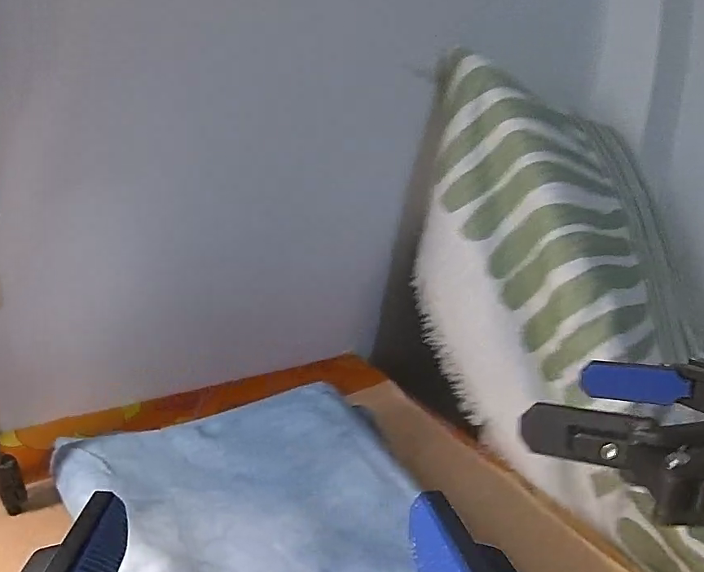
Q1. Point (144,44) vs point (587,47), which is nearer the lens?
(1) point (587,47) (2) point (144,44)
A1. 2

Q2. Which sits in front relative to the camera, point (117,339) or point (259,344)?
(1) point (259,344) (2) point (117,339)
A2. 2

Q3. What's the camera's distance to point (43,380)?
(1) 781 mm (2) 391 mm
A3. 2

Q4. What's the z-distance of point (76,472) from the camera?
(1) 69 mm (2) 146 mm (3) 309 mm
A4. 3

